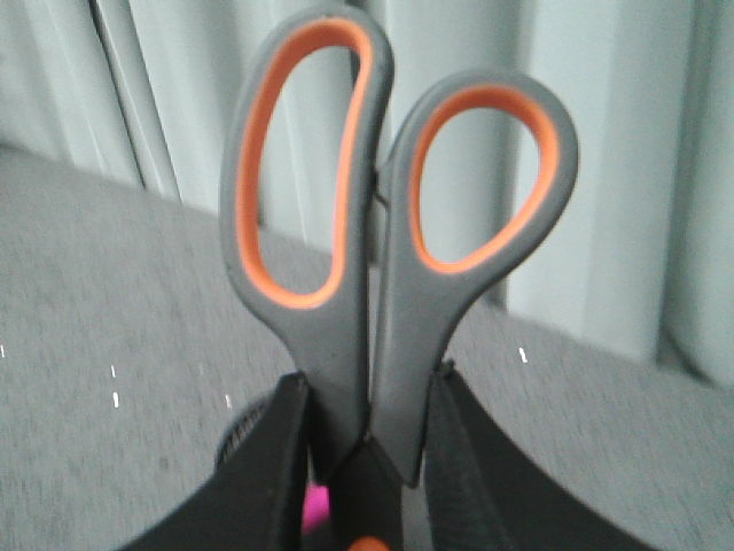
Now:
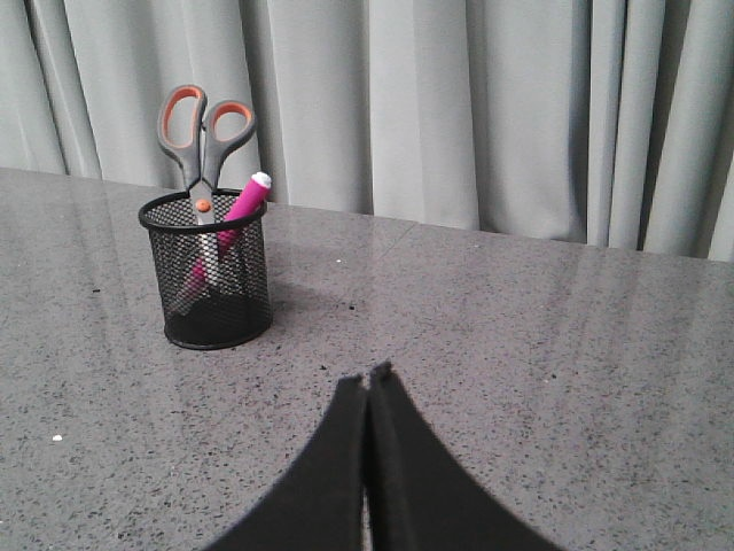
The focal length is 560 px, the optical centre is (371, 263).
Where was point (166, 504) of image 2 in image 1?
out of view
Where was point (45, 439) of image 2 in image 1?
out of view
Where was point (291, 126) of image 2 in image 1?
hidden
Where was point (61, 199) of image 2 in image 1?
[134, 240]
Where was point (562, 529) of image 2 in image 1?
out of view
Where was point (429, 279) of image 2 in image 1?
[599, 491]
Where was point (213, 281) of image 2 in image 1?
out of view
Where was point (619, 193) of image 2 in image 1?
out of view
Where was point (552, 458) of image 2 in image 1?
out of view
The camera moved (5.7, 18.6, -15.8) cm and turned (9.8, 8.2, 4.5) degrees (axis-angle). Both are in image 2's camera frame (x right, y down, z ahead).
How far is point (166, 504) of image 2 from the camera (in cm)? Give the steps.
Same point in image 1: out of view, so can't triangulate
Estimated depth ≈ 28.0 cm
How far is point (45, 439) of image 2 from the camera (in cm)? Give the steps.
Same point in image 1: out of view, so can't triangulate
Estimated depth ≈ 32.3 cm
